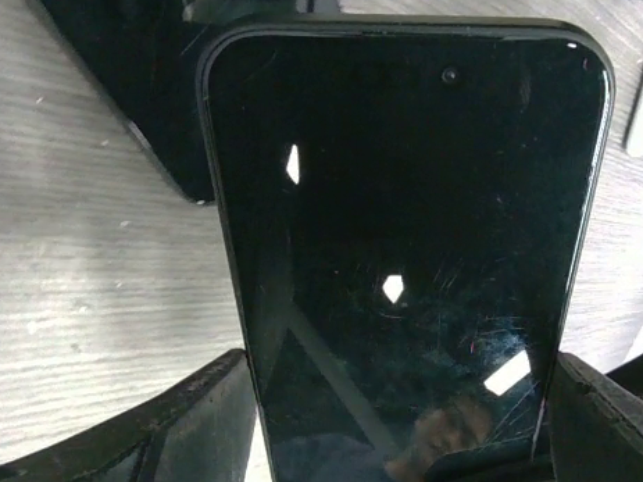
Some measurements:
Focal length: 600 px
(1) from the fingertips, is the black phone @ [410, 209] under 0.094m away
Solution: Yes.
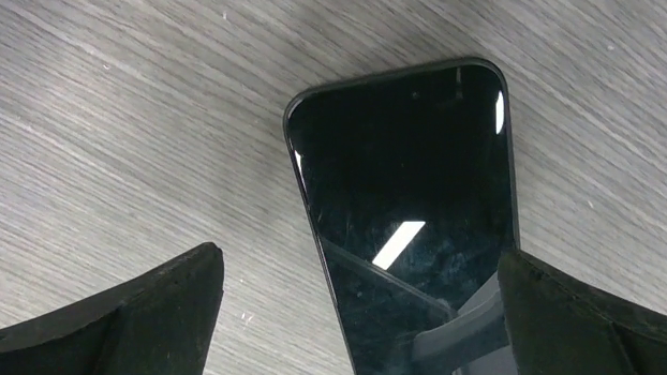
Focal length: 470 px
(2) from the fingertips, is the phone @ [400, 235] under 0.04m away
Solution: Yes.
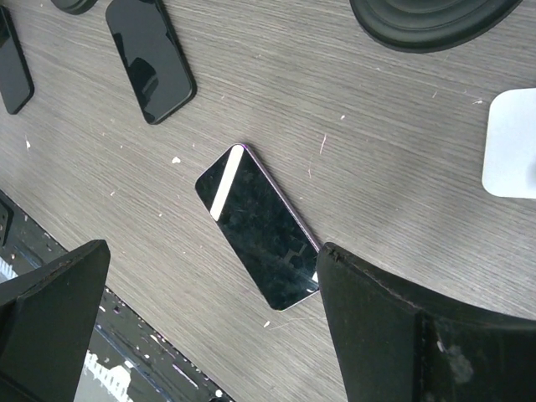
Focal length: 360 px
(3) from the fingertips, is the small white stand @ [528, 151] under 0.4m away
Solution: Yes.
